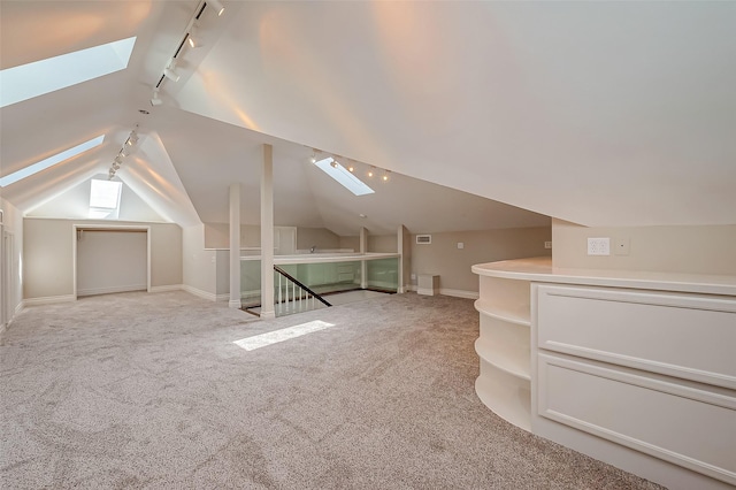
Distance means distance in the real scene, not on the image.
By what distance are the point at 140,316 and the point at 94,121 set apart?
346 cm

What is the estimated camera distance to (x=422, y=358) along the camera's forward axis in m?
3.11

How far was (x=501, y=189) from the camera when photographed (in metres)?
2.18

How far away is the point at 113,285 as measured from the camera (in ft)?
25.5

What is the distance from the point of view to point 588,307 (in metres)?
1.67

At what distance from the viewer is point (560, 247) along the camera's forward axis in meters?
2.23

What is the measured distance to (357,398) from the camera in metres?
2.30

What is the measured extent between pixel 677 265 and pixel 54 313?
8934 mm

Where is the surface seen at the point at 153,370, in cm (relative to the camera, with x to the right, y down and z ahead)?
(-216, 127, 286)

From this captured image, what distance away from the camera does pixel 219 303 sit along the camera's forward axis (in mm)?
6371

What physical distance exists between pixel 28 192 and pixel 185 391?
5.48 m

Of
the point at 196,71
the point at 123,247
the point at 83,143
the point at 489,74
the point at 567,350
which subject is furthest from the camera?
the point at 123,247

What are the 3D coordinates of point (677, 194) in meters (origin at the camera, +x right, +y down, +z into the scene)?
(1.75, -0.28, 1.61)

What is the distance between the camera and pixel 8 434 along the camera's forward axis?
1.89 meters

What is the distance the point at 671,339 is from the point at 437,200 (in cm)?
459

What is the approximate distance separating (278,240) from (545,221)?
686 centimetres

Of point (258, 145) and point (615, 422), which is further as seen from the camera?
point (258, 145)

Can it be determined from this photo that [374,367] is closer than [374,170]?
Yes

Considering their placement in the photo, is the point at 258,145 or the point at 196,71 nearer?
the point at 196,71

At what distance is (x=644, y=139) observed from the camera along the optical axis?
1.39 metres

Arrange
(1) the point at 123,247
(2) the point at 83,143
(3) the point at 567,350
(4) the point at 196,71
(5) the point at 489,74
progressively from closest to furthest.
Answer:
(5) the point at 489,74, (3) the point at 567,350, (4) the point at 196,71, (2) the point at 83,143, (1) the point at 123,247

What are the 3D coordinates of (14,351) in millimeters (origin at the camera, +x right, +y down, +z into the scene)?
(-4292, 1291, 3443)

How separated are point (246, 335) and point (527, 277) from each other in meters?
3.64
